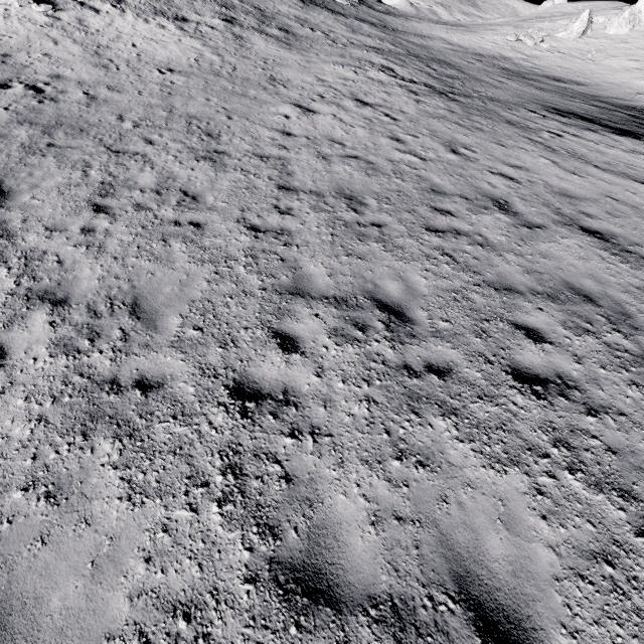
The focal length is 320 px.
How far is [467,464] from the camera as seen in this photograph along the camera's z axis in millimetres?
3887

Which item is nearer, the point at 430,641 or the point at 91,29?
the point at 430,641

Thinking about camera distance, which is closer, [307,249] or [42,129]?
[307,249]

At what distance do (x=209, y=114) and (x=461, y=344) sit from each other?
12.4 meters

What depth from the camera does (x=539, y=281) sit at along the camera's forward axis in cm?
649

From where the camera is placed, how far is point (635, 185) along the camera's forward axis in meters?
10.6

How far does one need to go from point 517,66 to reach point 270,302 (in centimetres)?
3961

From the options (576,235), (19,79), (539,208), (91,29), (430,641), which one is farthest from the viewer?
(91,29)

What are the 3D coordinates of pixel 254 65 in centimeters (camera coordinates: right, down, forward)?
(-358, -1350, 1697)

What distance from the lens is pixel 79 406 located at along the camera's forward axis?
4102 millimetres

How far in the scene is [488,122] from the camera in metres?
14.3

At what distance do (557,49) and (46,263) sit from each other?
5114cm

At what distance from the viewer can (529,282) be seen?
6.44 meters

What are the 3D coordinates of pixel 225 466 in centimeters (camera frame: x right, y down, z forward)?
(-111, 166, 371)

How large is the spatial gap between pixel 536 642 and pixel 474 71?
104 feet

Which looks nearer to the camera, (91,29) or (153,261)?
(153,261)

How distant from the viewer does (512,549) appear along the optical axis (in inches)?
130

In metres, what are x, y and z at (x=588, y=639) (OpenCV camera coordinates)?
(2.37, 2.82, 2.87)

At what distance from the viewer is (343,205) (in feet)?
26.7

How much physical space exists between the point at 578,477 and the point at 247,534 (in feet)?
12.7

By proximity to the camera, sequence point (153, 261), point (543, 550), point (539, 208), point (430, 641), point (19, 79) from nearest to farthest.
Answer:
1. point (430, 641)
2. point (543, 550)
3. point (153, 261)
4. point (539, 208)
5. point (19, 79)

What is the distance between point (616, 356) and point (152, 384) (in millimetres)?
7127

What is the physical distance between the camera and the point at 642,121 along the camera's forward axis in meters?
18.8
